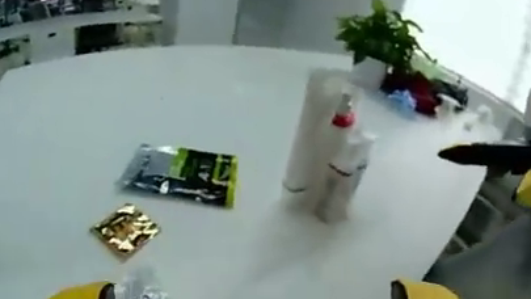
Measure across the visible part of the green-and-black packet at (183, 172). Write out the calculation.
Physical size ≈ 16.0 cm
Edge pixels: (130, 163), (235, 182)
Size in the image = √((235 − 130)² + (182 − 163)²) = 107 px
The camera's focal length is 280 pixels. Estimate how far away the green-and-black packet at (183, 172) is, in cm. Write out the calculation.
Depth = focal length × physical size / size in the image = 280 × 16.0 / 107 = 41.9 cm
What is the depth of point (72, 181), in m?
0.338
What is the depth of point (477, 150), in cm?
23.4
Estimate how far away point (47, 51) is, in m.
1.671
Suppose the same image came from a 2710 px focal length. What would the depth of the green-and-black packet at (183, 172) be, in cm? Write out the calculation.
Depth = focal length × physical size / size in the image = 2710 × 16.0 / 107 = 405.2 cm
